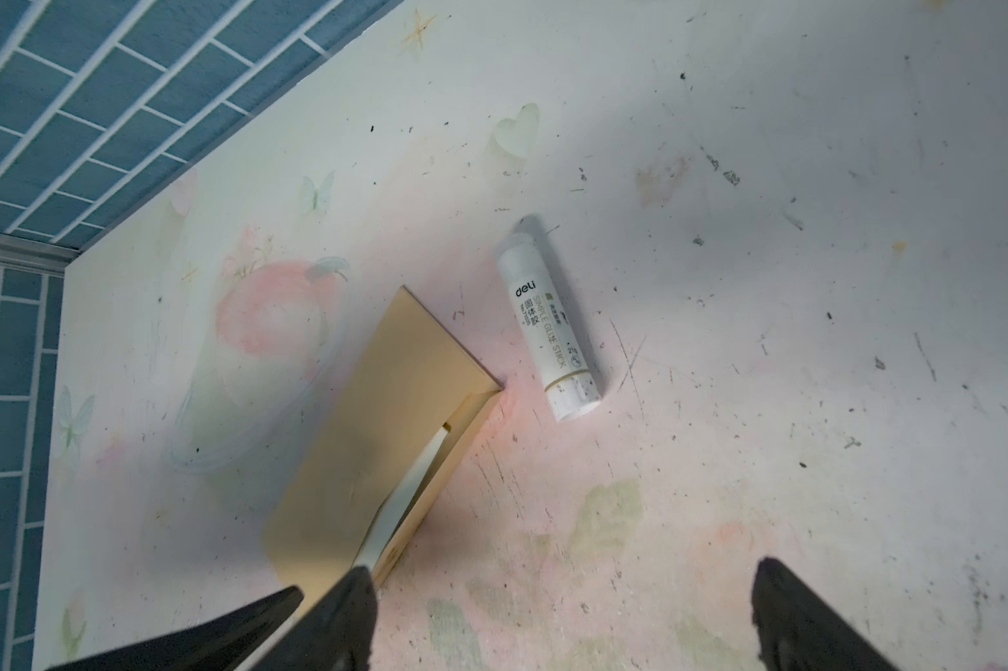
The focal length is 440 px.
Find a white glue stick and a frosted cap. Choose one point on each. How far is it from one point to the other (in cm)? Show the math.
White glue stick: pixel (558, 359), depth ≈ 21.7 cm
Frosted cap: pixel (576, 394), depth ≈ 21.2 cm
Offset across the image ≈ 1.8 cm
Depth offset = 21.7 − 21.2 = 0.5 cm
Total distance = √(offset across the image² + depth offset²) = √(1.8² + 0.5²) = 1.9 cm
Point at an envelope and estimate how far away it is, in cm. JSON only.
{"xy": [420, 386], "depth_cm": 28.7}
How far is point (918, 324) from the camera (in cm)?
17.5
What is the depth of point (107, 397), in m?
0.50
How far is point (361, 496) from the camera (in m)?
0.30
